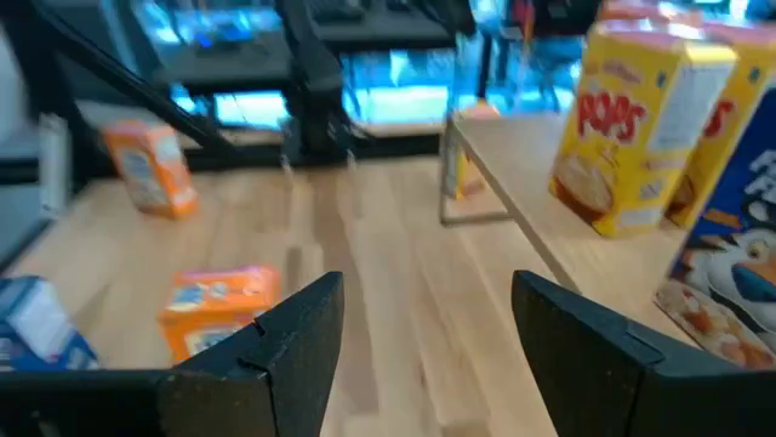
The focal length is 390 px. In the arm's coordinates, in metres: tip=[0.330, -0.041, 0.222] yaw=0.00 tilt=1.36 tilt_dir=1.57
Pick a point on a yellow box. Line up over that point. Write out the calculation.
Yellow box: at (625, 128)
Where the gripper would land: below the image
Gap right in the image ~ 0.130 m
Gap up in the image ~ 0.153 m
Image right, in the arm's axes = (cos(yaw), sin(yaw)) = (cos(0.00), sin(0.00)) = (1.000, 0.000)
Image up, in the arm's axes = (-sin(yaw), cos(yaw)) = (0.000, 1.000)
Move = gap right * image right + gap up * image up = 0.130 * (1.000, 0.000) + 0.153 * (0.000, 1.000) = (0.130, 0.153) m
New position = tip + move = (0.330, -0.041) + (0.130, 0.153) = (0.460, 0.112) m
Distance to move = sqrt(0.130**2 + 0.153**2) = 0.201 m
Already lined up (within 0.02 m)? 0.201 >= 0.02, so no
